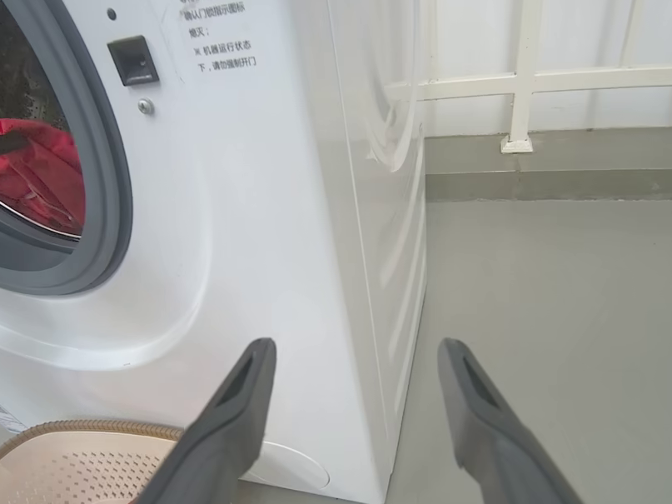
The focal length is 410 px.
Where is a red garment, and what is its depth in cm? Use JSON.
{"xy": [34, 175], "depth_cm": 36.6}
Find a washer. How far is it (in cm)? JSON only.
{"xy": [249, 240], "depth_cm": 22.9}
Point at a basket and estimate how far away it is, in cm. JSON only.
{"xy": [67, 471], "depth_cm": 46.0}
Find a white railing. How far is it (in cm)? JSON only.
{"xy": [520, 83], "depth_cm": 81.8}
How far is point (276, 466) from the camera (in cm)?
41.1
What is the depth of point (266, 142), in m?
0.189
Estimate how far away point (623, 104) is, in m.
0.907
